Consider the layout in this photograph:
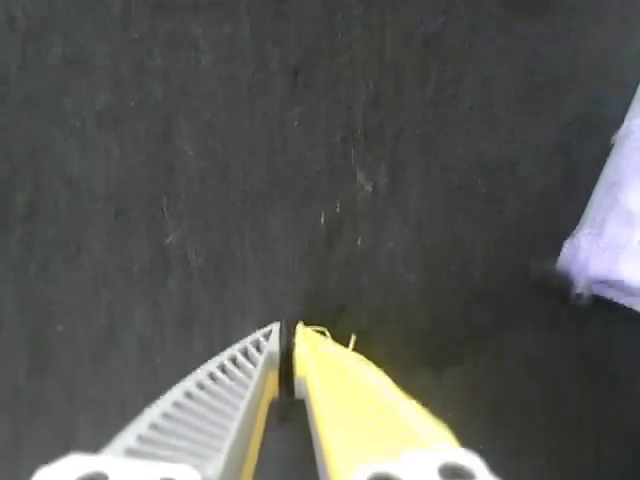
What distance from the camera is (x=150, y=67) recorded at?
172mm

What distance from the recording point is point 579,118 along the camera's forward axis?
0.157 meters

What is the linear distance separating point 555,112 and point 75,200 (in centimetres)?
17.4

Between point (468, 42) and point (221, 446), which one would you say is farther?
point (468, 42)

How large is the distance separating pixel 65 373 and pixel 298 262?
0.091 meters

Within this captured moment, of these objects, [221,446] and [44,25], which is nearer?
[221,446]

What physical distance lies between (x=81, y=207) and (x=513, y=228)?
15.4 centimetres

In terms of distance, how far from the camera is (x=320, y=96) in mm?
166

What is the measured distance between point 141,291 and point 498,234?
0.126 m

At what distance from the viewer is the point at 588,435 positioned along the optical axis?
0.474ft

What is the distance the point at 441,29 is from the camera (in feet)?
0.543

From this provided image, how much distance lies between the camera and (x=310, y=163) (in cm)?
16.3

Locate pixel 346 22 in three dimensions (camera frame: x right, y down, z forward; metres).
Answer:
(0.014, -0.079, 0.169)

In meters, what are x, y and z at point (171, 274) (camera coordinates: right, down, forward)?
(-0.049, 0.014, 0.162)

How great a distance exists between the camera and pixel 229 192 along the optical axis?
16.4 cm

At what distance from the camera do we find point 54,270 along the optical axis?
16.6 cm

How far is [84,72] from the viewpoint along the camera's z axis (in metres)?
0.174

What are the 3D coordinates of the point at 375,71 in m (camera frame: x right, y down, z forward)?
(0.024, -0.060, 0.165)

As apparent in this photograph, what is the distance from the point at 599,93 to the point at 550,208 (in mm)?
44

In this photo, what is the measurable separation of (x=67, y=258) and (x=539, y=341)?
0.166 metres

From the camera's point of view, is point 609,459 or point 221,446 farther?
point 609,459
